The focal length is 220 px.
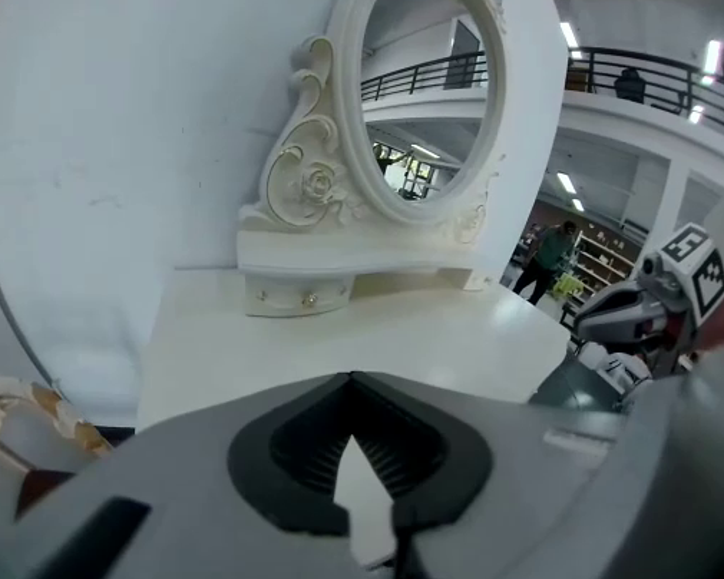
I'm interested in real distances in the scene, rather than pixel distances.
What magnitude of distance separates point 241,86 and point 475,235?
2.459ft

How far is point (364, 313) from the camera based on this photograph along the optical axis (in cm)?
41.4

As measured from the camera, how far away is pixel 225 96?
224 millimetres

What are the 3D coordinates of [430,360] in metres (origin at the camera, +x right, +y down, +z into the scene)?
(0.116, 0.119, 0.352)

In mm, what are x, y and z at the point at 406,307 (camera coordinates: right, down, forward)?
(99, 40, 479)

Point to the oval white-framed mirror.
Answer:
(430, 79)

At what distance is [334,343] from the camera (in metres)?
0.324

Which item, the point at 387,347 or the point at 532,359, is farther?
the point at 532,359

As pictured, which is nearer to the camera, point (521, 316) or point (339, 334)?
point (339, 334)

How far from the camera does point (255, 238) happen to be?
319 mm

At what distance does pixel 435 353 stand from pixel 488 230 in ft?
2.150

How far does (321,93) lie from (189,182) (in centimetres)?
26.8

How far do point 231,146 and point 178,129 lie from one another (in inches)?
3.70

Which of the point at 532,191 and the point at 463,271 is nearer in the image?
the point at 463,271

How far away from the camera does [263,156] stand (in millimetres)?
306

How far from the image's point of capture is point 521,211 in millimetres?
955

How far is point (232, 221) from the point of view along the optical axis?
13.60 inches

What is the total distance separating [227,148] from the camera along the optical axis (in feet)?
0.894
